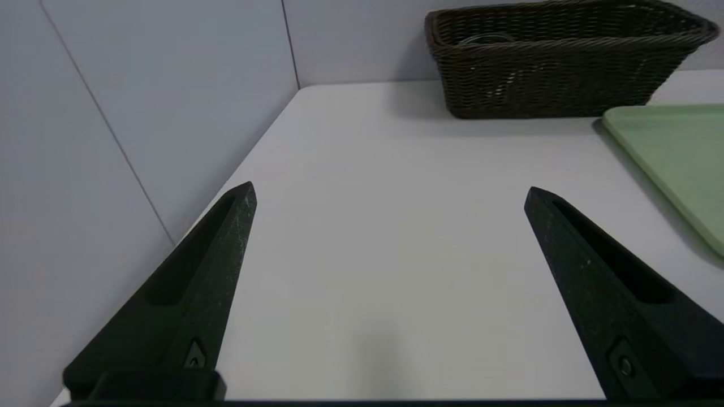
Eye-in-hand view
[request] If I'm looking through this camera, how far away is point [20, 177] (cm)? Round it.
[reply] around 21 cm
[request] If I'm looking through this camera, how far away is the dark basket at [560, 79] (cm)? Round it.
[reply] around 41 cm
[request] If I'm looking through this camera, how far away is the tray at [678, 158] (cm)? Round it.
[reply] around 35 cm
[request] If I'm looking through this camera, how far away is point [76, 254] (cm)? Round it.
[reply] around 24 cm
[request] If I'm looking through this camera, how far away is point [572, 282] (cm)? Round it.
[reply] around 10 cm
